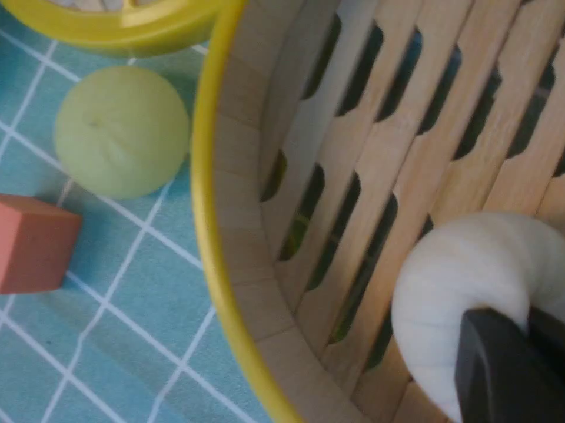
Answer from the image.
- I want the one farther from the camera, the surface at (419, 210) or the surface at (17, 141).
= surface at (17, 141)
- Depth reading at the slatted floor at pixel (422, 147), in mm? Leave out the unit.
= 181
- Would you say the surface at (299, 25) lies more than 300 millimeters from where the camera is?
= No.
- Camera-to-surface at (27, 184) range, in mm? Leave out the unit.
= 288
